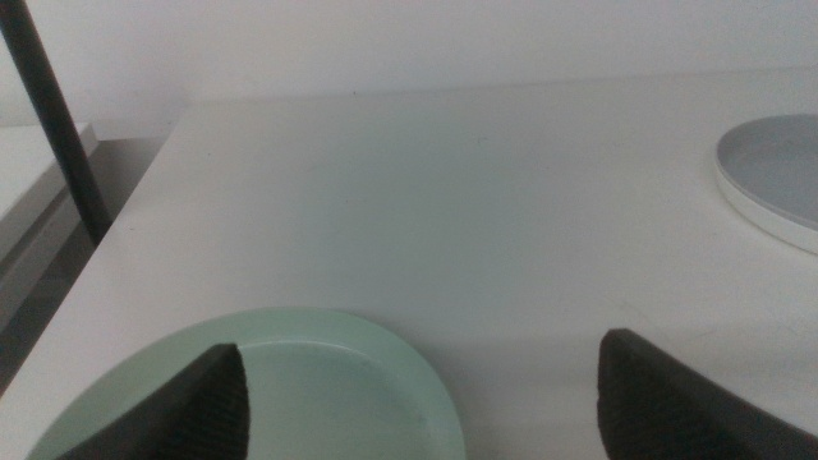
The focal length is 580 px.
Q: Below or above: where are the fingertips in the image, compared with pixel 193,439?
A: above
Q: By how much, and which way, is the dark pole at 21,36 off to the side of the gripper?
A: left 24.4 centimeters
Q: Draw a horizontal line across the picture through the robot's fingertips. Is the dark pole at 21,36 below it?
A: no
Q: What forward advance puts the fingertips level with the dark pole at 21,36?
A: around 27.7 centimeters
